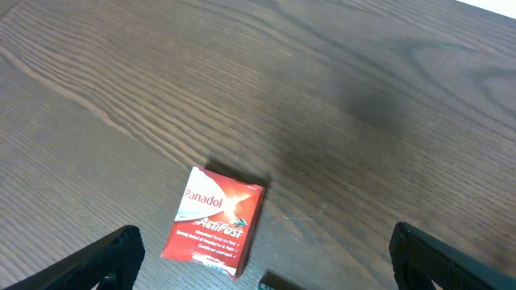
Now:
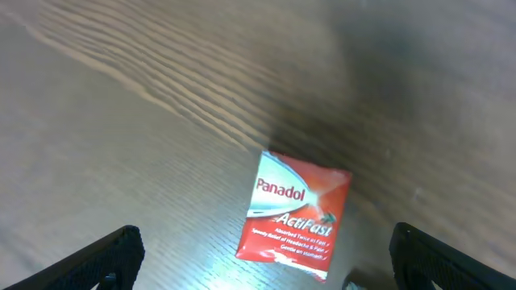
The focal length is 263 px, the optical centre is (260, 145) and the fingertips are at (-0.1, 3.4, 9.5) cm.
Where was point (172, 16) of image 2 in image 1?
[137, 59]
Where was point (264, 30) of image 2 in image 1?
[211, 73]
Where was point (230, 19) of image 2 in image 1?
[184, 63]
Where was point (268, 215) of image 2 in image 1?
[190, 219]
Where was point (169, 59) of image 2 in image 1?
[131, 92]
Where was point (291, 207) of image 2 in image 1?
[210, 212]
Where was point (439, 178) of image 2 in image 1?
[342, 196]
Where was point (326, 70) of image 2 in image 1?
[258, 107]
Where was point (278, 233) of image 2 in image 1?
[197, 234]
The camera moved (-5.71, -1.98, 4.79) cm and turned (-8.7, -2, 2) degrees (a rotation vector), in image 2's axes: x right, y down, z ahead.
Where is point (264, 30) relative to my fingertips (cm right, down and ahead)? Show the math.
In image 1: (211, 73)
Lens distortion: small
Without the rotation = (211, 73) rotated by (8.7, 2, -2) degrees = (215, 30)
Disparity in x = 215 − 264 = -49 px
Pixels from centre = 215 − 260 = -45 px
Depth = (focal length × move right − pixels from centre × move ahead) ÷ disparity = (263 × (-5.71) − (-45) × 4.79) ÷ (-49) = (-1501.73 − (-215.55)) ÷ (-49) = -1286.18 ÷ (-49) = 26.2 cm
Right of the camera = (x − centre x) × depth ÷ focal length = (264 − 260) × 26.2 ÷ 263 = 0.4 cm
Down from the camera = (y − centre y) × depth ÷ focal length = (30 − 145) × 26.2 ÷ 263 = -11.5 cm
Offset = (right, down, depth) − fingertips = (0.4, -11.5, 26.2) − (-0.1, 3.4, 9.5) = (0.5, -14.9, 16.7) cm
Would the fingertips close on that exact spot? no
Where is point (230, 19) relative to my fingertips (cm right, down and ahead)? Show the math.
In image 1: (184, 63)
Lens distortion: small
Without the rotation = (184, 63) rotated by (8.7, 2, -2) degrees = (186, 21)
Disparity in x = 186 − 230 = -44 px
Pixels from centre = 186 − 260 = -74 px
Depth = (focal length × move right − pixels from centre × move ahead) ÷ disparity = (263 × (-5.71) − (-74) × 4.79) ÷ (-44) = (-1501.73 − (-354.46)) ÷ (-44) = -1147.27 ÷ (-44) = 26.1 cm
Right of the camera = (x − centre x) × depth ÷ focal length = (230 − 260) × 26.1 ÷ 263 = -3.0 cm
Down from the camera = (y − centre y) × depth ÷ focal length = (19 − 145) × 26.1 ÷ 263 = -12.5 cm
Offset = (right, down, depth) − fingertips = (-3.0, -12.5, 26.1) − (-0.1, 3.4, 9.5) = (-2.9, -15.9, 16.6) cm
Would the fingertips close on that exact spot? no
